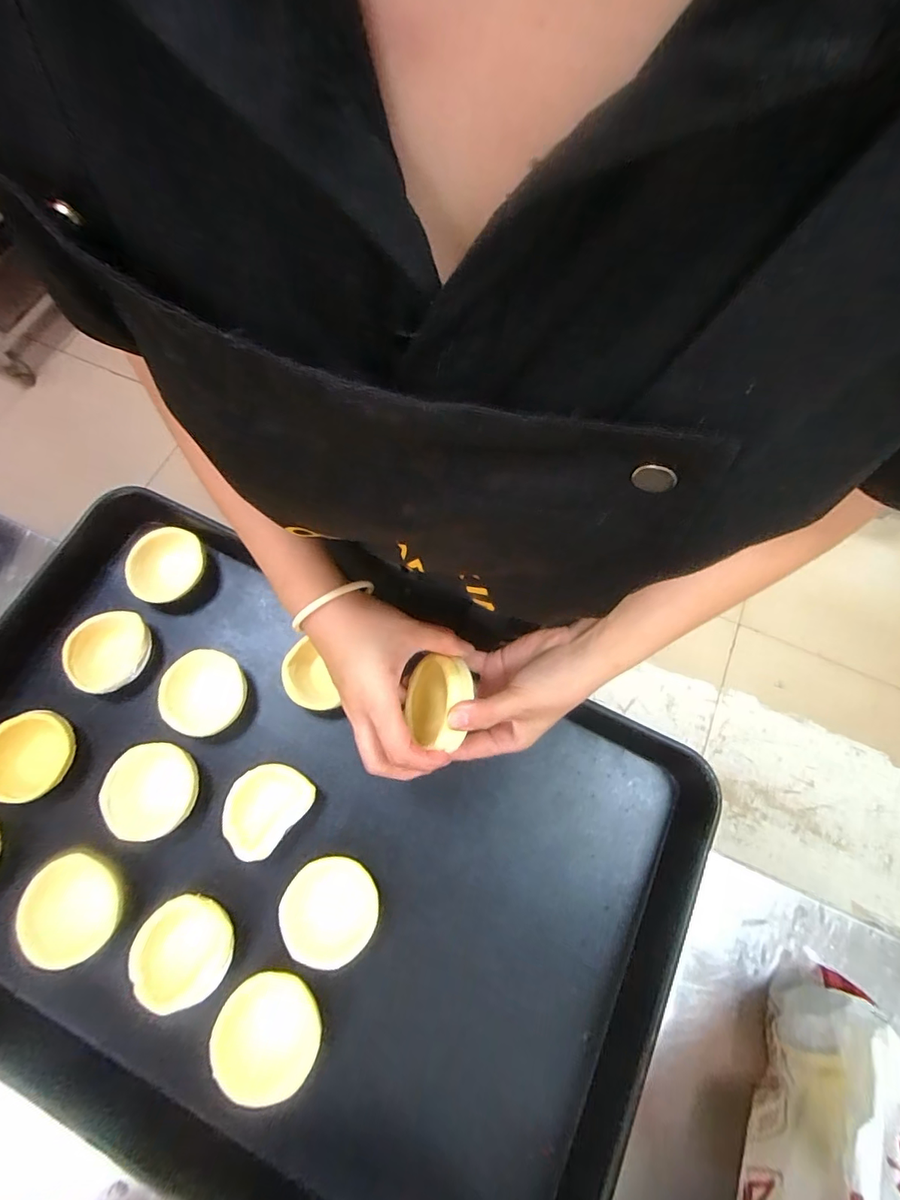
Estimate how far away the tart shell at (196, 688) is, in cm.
43.1
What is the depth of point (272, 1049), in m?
0.34
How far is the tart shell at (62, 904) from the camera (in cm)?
36.5
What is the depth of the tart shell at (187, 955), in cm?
37.0
